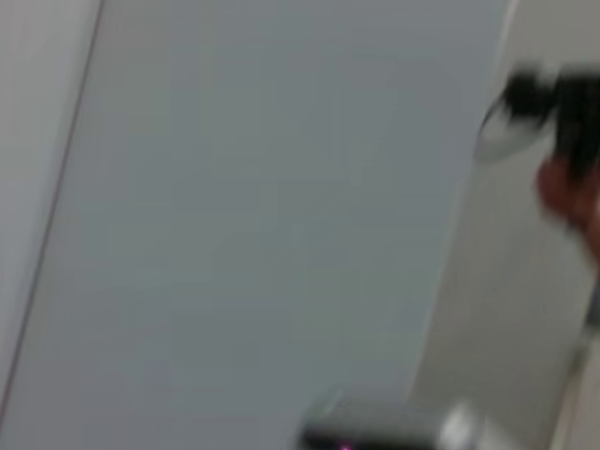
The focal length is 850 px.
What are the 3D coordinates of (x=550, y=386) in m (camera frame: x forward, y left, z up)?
(1.678, -0.480, -0.312)

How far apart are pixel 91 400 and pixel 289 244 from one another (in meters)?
0.249

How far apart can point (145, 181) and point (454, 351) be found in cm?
103.3

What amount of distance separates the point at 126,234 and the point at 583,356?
1049mm

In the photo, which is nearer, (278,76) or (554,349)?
(278,76)

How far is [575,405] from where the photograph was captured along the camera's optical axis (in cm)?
150.5

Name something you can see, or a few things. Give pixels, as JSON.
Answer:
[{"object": "person", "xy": [597, 191]}]

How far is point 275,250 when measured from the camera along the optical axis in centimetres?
81.2

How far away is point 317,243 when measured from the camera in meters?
0.808

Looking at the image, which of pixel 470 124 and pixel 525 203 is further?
pixel 525 203

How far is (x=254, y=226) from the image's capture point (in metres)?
0.814

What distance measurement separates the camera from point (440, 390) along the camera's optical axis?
170.9 cm

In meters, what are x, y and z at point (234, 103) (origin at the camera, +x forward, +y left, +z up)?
(0.817, 0.062, 0.117)

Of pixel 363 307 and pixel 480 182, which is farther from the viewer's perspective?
pixel 480 182

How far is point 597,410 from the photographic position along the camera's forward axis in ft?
4.846

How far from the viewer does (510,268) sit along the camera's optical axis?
1708mm

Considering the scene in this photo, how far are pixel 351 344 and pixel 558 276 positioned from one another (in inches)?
39.44

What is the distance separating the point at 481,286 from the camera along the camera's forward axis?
170.9 cm
